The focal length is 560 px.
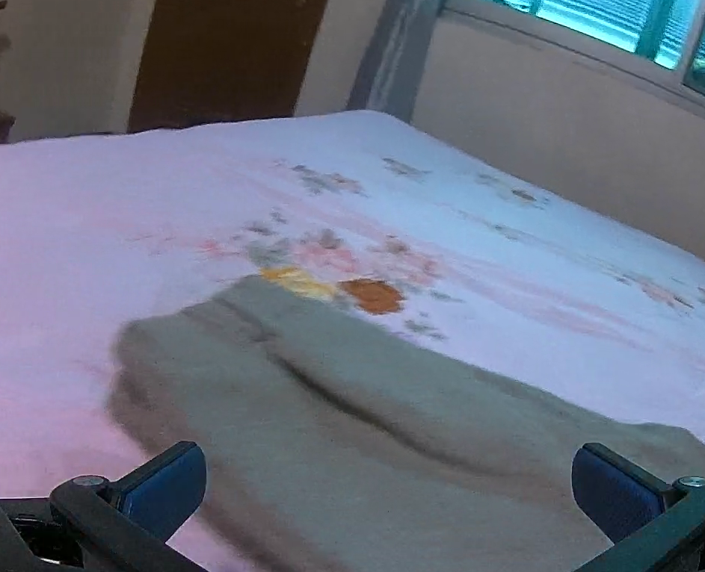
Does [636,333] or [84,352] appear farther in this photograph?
[636,333]

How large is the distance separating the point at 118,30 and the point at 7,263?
216.5 centimetres

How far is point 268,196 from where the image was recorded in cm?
63.5

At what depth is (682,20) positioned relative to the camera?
151.7 cm

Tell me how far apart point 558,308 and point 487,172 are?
0.707m

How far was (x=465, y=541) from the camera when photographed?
23.8 centimetres

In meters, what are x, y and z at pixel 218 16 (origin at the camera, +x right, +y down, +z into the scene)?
(-0.546, -1.081, 2.015)

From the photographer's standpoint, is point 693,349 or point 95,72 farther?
point 95,72

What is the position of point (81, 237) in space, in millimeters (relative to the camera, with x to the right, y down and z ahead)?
(-220, -41, 416)

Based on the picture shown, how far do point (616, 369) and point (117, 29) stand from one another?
2.335 metres

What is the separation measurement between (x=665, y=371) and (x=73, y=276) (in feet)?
1.802

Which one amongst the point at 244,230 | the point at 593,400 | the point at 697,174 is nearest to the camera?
the point at 593,400

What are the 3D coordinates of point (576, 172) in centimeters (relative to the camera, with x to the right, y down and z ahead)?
(72.5, -37.7, 170.1)

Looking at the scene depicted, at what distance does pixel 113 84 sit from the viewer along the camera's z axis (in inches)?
86.11

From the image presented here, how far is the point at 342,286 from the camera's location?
483mm

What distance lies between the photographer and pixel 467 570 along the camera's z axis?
22.1cm

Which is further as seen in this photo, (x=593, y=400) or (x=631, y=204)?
(x=631, y=204)

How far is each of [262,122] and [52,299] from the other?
0.702 meters

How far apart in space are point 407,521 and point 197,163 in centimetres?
55.1

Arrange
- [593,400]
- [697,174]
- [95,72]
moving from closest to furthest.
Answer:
[593,400] < [697,174] < [95,72]

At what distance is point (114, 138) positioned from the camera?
26.23 inches

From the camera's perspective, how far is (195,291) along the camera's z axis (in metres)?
0.400

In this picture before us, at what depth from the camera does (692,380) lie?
0.507 metres
